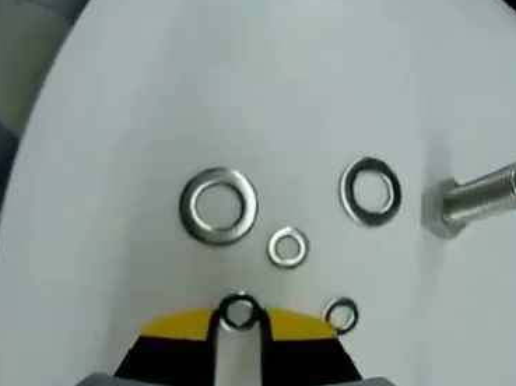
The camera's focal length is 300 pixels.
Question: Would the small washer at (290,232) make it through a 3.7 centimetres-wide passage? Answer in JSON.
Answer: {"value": true}

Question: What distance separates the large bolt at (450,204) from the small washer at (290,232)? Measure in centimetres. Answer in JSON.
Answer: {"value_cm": 8.4}

